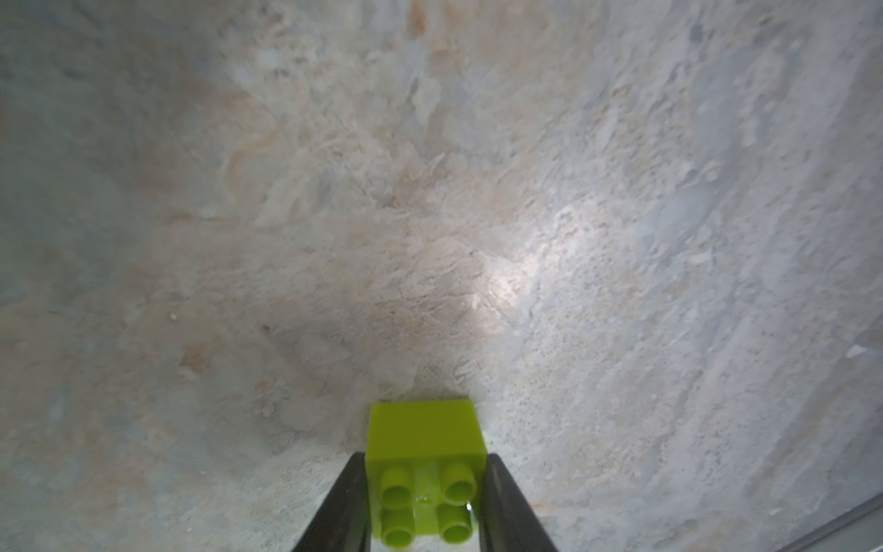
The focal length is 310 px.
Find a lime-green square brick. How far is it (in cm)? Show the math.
Position in the image: (427, 453)
Edge pixels: (367, 476), (484, 470)
Size in pixels = √((484 − 367)² + (476 − 470)²) = 117 px
Actual size ≈ 3.0 cm
Distance = focal length × actual size ÷ size in pixels = 310 × 3.0 ÷ 117 = 7.9 cm
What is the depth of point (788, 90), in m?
0.071
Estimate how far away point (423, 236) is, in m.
0.075
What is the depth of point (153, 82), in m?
0.058
